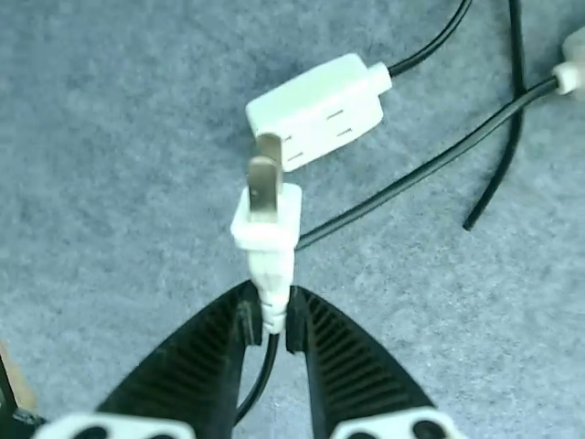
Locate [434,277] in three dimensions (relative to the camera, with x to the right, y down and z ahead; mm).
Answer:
(68, 29, 212)

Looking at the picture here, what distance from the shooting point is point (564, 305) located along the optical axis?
0.718 ft

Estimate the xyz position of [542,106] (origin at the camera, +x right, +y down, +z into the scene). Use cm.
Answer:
(10.2, -4.8, 17.6)

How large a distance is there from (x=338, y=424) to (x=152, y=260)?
157 mm

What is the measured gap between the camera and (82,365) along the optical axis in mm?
242

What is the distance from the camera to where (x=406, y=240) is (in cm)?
20.3

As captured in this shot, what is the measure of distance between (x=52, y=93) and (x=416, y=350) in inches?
8.66

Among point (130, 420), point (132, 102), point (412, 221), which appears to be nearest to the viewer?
point (130, 420)

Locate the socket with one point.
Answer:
(315, 108)

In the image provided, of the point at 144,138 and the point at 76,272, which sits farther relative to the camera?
the point at 76,272

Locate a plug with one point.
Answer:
(265, 223)

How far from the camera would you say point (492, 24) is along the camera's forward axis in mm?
163

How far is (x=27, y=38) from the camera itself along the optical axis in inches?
6.55

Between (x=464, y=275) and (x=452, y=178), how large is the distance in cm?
5.4

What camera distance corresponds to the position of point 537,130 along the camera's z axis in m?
0.180

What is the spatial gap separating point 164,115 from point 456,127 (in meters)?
0.127

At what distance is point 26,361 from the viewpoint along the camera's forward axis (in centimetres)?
24.1

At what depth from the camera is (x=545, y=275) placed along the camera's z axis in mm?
211

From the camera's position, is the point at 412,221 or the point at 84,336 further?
the point at 84,336
